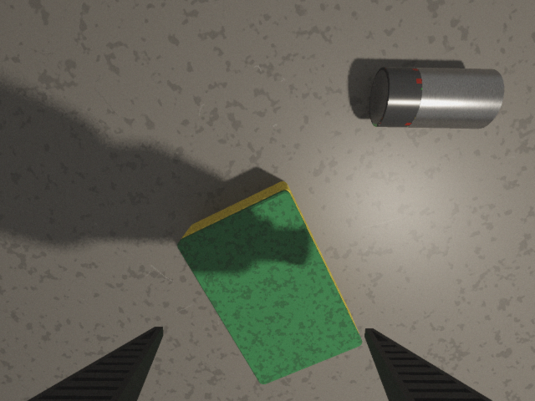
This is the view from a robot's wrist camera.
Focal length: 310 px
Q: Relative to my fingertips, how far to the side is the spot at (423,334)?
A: Approximately 12.1 centimetres right.
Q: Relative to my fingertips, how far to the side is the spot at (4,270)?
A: Approximately 19.0 centimetres left.
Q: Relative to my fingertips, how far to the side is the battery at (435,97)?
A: Approximately 9.1 centimetres right.
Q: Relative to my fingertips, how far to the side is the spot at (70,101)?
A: Approximately 12.3 centimetres left.
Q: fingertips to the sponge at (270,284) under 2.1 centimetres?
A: No
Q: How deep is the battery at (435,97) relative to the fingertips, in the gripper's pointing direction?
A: It's 5.1 centimetres.
